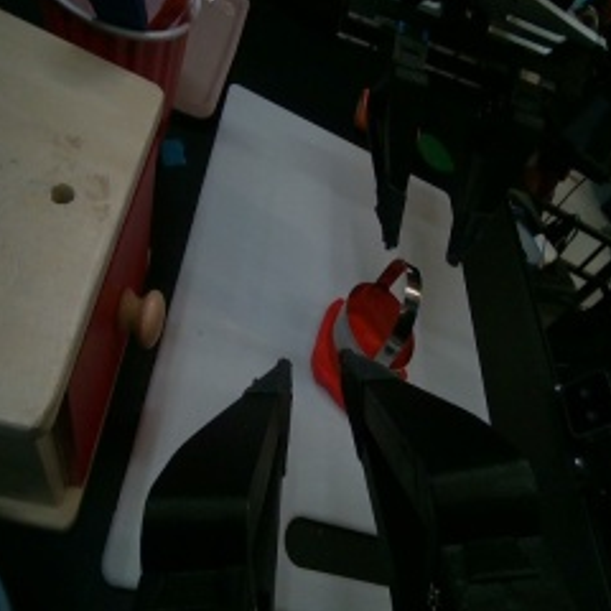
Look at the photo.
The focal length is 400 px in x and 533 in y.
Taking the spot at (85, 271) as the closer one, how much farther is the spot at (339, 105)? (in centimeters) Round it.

32

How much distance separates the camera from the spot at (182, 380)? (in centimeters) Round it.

26

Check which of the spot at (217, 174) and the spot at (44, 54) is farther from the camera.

spot at (217, 174)

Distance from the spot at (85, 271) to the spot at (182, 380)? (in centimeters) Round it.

11

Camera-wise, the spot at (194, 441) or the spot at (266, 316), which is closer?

spot at (194, 441)

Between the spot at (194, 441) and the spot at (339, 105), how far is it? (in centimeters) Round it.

44

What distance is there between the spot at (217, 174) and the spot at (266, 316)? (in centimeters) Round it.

11

